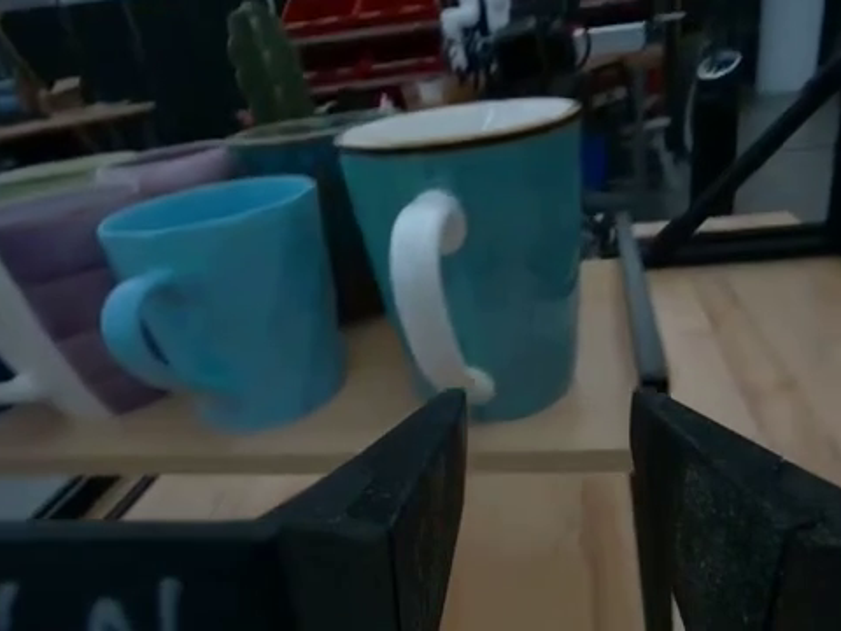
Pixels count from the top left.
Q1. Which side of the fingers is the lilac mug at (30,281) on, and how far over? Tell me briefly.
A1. Just about 0.204 m left.

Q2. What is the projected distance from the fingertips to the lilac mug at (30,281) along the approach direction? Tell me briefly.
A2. 0.123 m more.

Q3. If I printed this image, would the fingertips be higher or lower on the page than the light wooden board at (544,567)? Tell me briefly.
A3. The fingertips are higher in the image.

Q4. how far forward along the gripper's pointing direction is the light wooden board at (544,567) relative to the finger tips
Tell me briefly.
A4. 0.173 m more.

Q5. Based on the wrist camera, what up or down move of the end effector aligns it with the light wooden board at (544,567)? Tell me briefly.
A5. Around 0.199 m down, I think.

